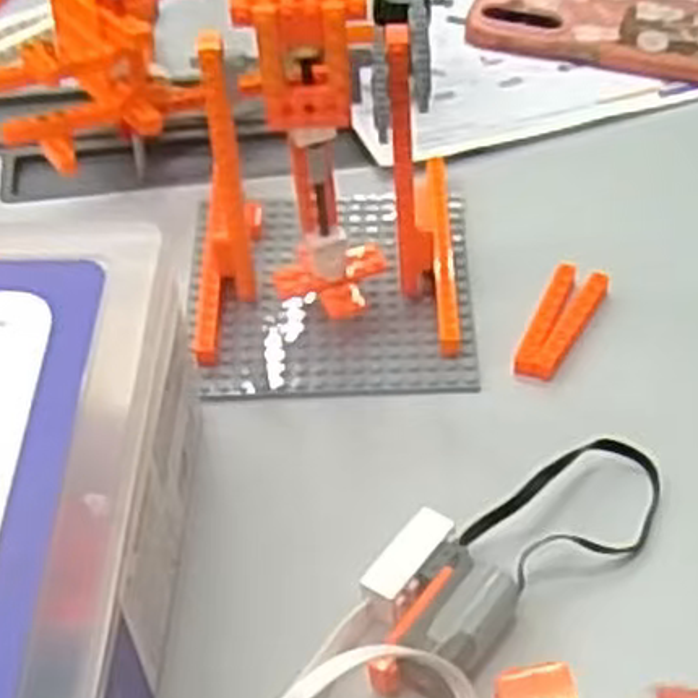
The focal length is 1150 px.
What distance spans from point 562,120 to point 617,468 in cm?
22.9

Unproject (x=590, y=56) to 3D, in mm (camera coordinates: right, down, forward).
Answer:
(132, -158, 636)

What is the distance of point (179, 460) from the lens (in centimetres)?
43.0

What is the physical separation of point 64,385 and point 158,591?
0.081 meters

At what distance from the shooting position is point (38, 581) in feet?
1.065

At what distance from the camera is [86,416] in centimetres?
36.2

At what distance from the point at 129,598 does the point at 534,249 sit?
274mm

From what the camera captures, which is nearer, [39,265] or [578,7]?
[39,265]

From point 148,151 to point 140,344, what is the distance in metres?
0.231

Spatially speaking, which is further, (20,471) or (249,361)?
(249,361)

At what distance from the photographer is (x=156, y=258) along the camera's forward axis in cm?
40.3

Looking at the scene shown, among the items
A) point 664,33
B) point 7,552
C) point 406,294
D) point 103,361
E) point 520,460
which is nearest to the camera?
point 7,552

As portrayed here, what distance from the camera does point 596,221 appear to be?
555 millimetres

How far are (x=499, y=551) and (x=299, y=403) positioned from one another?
0.368 feet

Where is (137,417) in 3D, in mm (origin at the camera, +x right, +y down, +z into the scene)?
(-67, 22, 369)

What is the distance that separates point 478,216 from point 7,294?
244mm

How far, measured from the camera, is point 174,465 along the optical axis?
1.390 feet

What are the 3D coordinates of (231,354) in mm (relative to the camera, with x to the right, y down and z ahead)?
(-50, 3, 496)

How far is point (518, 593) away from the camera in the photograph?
402mm

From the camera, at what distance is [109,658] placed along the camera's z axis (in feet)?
1.074

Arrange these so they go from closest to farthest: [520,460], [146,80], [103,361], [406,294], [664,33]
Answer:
[103,361], [520,460], [406,294], [146,80], [664,33]

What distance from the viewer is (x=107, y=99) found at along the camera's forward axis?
56.3cm

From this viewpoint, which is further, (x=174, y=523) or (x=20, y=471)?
(x=174, y=523)
